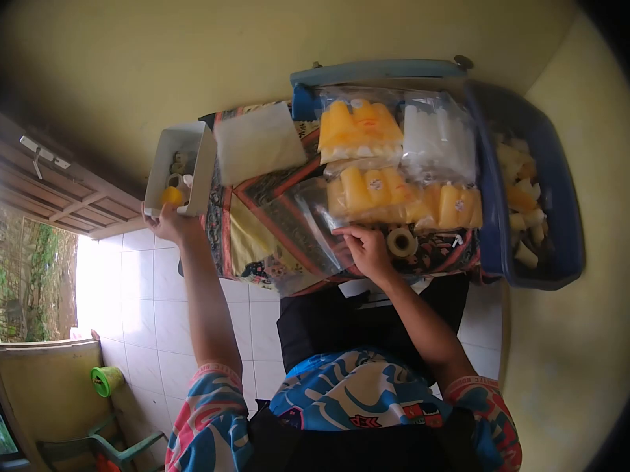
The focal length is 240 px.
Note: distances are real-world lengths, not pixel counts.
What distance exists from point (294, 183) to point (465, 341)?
3.937 feet

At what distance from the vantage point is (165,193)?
405 mm

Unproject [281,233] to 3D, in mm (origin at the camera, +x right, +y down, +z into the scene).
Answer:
(-69, -6, 494)

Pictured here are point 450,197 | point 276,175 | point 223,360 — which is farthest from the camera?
point 276,175

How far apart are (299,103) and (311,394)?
0.555m

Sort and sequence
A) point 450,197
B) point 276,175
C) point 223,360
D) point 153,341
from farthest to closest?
1. point 153,341
2. point 276,175
3. point 450,197
4. point 223,360

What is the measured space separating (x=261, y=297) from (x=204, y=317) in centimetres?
78.4

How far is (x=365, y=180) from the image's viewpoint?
1.524 feet

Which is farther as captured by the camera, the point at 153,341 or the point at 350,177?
the point at 153,341

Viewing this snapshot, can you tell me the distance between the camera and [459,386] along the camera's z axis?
28.7 cm

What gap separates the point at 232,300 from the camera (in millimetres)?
1100

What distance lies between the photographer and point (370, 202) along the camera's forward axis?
0.460m

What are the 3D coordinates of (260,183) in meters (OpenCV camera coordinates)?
(-0.120, -0.117, 0.520)

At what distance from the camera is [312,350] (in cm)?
54.7

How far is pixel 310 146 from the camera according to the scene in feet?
1.753

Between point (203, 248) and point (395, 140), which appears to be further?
point (395, 140)

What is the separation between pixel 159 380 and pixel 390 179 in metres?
1.541

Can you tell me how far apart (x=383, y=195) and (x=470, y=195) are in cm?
21.0

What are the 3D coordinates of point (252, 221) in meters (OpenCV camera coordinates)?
(-0.131, -0.031, 0.499)

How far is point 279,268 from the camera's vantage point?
47.9 centimetres

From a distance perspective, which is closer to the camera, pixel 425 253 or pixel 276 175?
pixel 425 253

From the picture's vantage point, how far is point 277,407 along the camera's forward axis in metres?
0.243

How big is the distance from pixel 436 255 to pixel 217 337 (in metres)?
0.468
